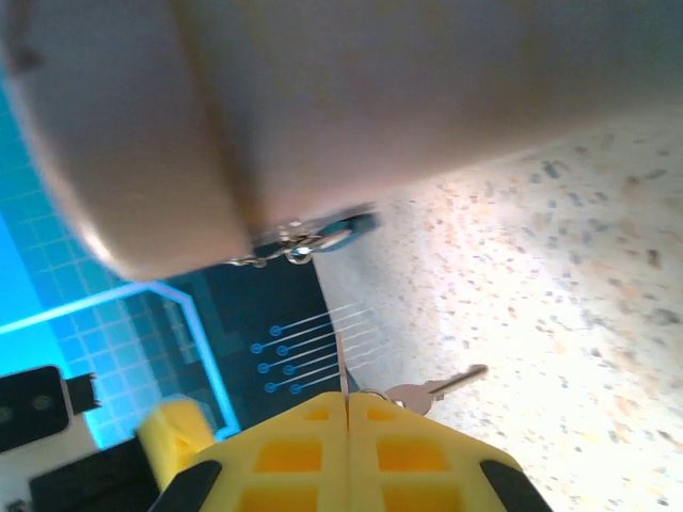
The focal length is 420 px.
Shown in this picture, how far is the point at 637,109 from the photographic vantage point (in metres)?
0.068

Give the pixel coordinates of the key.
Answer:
(438, 387)

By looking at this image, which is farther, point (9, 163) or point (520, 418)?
point (9, 163)

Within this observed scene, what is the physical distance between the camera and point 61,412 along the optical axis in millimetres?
241

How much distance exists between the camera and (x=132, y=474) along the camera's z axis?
9.17 inches

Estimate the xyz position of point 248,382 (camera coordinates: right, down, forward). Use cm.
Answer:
(-15.9, 20.5, 69.8)

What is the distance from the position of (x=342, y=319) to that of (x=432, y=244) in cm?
35.5

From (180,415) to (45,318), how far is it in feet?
1.827

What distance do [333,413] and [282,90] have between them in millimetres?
61

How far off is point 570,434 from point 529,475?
1.75 inches

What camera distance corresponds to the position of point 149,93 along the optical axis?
0.038 m

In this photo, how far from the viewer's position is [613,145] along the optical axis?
79 mm

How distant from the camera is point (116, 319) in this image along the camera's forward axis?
0.644m

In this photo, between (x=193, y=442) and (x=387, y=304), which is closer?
(x=193, y=442)

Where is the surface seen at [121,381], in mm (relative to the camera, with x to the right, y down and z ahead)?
(-350, 191, 654)

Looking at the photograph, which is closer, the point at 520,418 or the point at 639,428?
the point at 639,428

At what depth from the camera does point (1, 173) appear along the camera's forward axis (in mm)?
595

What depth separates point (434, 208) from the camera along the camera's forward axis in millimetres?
163
